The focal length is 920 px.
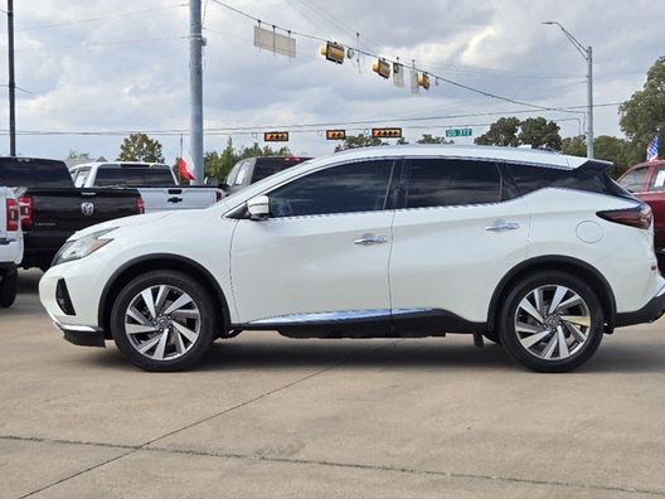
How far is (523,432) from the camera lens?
17.8 ft

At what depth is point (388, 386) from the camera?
22.2ft

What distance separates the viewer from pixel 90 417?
5.85 meters

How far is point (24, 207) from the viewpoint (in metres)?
12.5

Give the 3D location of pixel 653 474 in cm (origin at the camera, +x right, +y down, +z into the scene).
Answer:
(161, 113, 461)

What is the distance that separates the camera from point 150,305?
721 centimetres

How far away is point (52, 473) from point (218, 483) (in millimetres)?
891

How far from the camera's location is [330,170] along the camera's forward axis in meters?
7.35

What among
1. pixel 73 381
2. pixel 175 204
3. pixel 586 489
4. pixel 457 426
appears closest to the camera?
pixel 586 489

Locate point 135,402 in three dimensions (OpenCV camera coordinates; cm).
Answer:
(-133, 104, 626)

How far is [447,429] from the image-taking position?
18.1ft

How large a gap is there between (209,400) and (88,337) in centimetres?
151

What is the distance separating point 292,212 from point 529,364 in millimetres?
2196

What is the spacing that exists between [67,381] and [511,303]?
11.3ft

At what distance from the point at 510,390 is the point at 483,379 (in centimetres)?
40

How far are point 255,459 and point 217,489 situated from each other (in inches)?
19.9

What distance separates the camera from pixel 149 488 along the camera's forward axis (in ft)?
14.7

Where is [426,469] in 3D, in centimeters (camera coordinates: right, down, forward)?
(48, 113, 472)

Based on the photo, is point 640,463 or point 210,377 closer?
point 640,463

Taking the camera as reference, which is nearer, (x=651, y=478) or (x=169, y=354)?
(x=651, y=478)

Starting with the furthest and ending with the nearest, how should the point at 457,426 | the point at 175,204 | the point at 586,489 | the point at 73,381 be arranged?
the point at 175,204
the point at 73,381
the point at 457,426
the point at 586,489

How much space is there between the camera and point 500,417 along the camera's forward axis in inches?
228
